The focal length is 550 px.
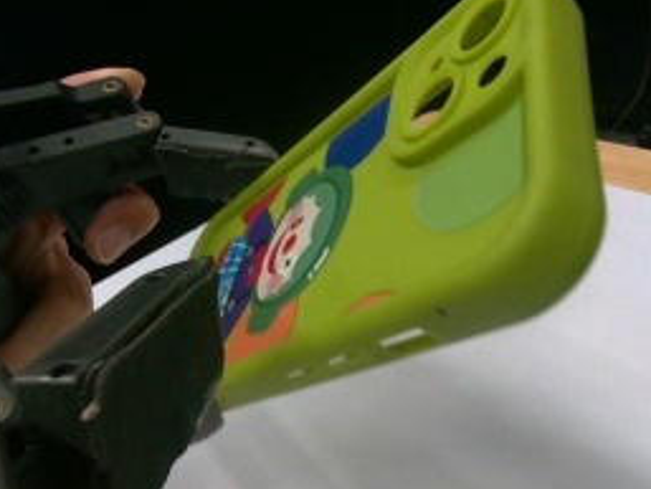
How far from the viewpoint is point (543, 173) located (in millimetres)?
73

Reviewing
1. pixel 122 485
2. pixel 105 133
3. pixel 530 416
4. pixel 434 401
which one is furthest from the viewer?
pixel 434 401

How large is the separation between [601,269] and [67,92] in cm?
32.3

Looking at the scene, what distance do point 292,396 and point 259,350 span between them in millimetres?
244

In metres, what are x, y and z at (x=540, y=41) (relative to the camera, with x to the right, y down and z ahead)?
(0.037, -0.035, 0.090)

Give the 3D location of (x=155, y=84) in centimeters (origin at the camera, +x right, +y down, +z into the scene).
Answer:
(-31.4, -30.0, 108.9)

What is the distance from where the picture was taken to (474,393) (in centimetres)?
31.0

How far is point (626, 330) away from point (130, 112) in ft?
0.939

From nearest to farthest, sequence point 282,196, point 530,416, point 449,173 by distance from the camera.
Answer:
1. point 449,173
2. point 282,196
3. point 530,416

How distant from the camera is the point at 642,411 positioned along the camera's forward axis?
0.264 m

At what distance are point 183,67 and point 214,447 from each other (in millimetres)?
922

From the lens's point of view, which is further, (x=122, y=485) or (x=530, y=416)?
(x=530, y=416)

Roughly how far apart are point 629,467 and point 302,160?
0.216 meters

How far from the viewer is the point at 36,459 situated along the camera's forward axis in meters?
0.066

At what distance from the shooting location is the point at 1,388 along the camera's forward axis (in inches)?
5.40

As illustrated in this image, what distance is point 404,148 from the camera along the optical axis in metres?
0.110

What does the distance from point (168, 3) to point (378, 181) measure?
1080mm

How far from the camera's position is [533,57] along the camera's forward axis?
0.089 meters

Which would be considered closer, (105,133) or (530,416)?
(105,133)

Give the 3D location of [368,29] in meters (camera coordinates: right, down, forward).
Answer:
(0.111, -0.537, 1.378)

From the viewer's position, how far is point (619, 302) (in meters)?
0.326

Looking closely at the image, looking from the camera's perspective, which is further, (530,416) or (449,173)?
(530,416)

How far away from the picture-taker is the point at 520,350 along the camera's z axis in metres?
0.323
